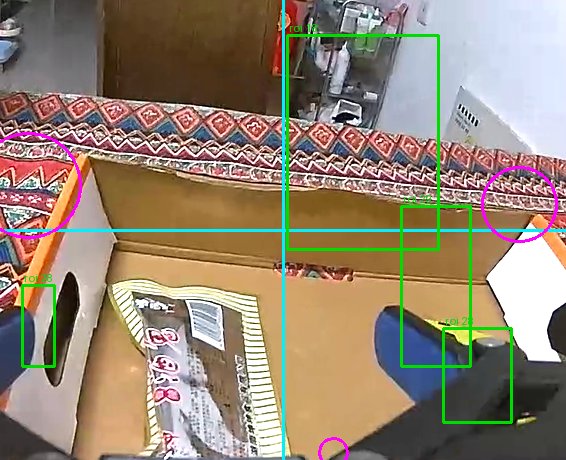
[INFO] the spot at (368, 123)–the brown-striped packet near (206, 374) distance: 195.7 centimeters
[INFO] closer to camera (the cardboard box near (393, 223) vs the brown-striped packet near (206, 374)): the brown-striped packet
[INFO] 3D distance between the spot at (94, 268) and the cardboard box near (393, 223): 19.7 centimeters
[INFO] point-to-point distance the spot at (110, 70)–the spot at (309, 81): 116.0 centimeters
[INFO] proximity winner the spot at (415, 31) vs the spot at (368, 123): the spot at (415, 31)
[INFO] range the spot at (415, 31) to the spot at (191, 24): 109.9 centimeters
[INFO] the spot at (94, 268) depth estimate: 29.8 centimeters
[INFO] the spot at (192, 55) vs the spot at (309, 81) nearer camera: the spot at (192, 55)
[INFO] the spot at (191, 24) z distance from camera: 99.1 centimeters
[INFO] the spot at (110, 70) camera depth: 96.8 centimeters
